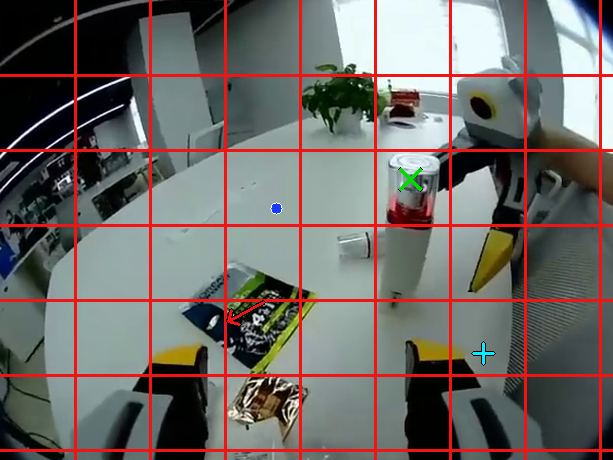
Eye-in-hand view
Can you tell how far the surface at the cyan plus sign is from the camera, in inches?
6.3 in
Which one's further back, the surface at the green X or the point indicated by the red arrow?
the point indicated by the red arrow
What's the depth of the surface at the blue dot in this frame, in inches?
18.4 in
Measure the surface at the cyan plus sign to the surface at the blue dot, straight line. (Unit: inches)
16.9 in
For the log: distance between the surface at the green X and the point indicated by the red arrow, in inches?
9.6 in
